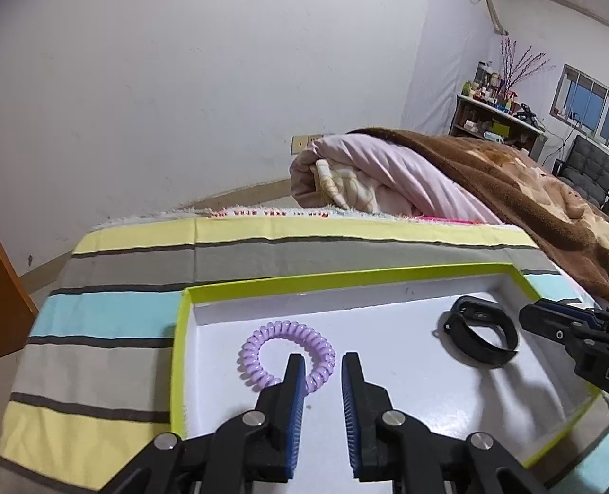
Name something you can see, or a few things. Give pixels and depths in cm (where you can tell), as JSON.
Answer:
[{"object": "lilac spiral coil band", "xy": [279, 330]}, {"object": "rolled pink quilt", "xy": [374, 174], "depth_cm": 54.4}, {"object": "brown blanket", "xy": [539, 198]}, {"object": "striped cloth", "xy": [137, 264], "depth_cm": 22.4}, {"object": "green-rimmed tray", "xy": [350, 280], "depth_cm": 19.3}]

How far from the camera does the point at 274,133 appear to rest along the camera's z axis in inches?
48.48

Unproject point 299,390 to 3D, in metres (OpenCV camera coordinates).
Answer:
(-0.002, 0.046, 0.086)

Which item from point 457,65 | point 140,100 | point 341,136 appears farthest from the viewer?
point 457,65

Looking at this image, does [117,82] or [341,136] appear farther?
[117,82]

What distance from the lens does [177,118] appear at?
0.936 m

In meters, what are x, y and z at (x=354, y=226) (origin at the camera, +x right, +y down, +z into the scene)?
(0.050, -0.021, 0.295)

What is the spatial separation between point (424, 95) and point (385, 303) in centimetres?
195.5

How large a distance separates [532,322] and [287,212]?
0.247 meters

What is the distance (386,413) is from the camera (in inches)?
2.70

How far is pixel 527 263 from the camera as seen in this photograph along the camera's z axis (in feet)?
0.942

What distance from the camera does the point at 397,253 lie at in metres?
0.271

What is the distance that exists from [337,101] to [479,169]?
3.112 ft

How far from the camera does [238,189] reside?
50.17 inches

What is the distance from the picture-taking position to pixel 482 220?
0.435 meters

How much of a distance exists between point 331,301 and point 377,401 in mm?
118

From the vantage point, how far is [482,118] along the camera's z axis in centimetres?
194.1
